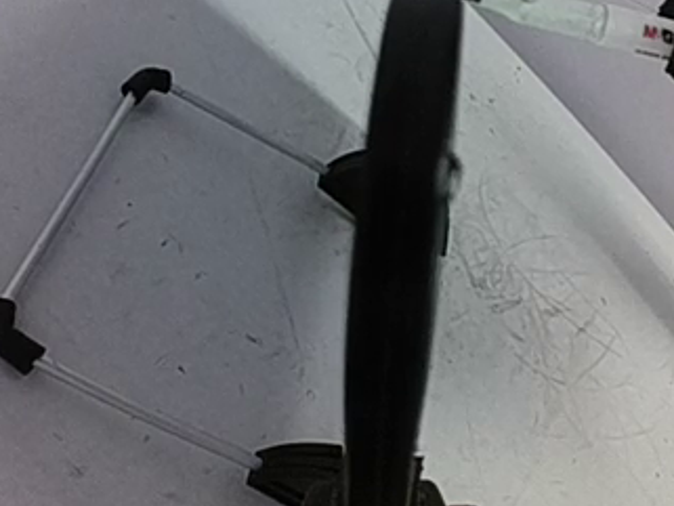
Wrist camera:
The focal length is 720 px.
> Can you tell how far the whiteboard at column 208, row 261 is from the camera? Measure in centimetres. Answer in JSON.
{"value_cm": 28.6}
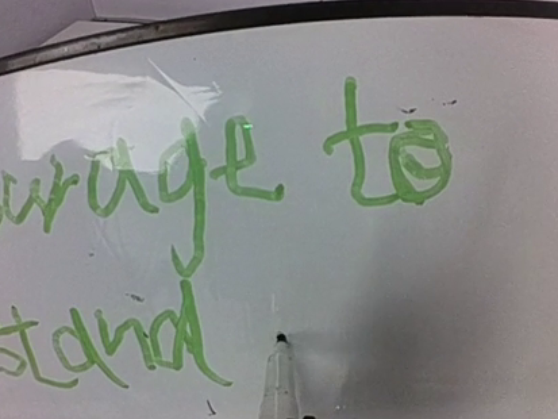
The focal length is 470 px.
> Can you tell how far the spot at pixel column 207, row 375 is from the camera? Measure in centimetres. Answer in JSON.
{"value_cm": 14.6}
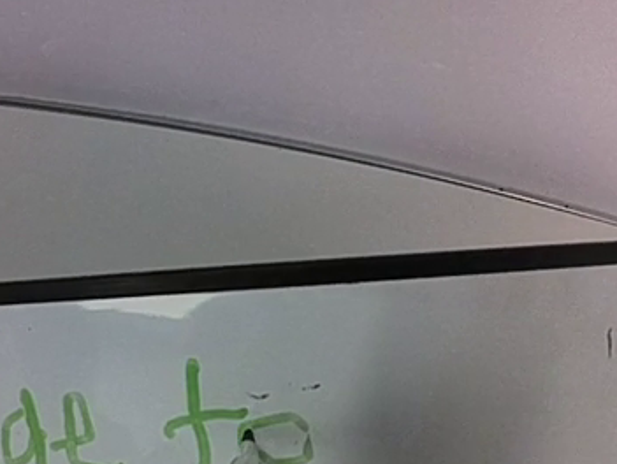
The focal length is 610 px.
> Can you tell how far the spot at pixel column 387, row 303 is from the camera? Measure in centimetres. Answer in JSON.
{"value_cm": 14.2}
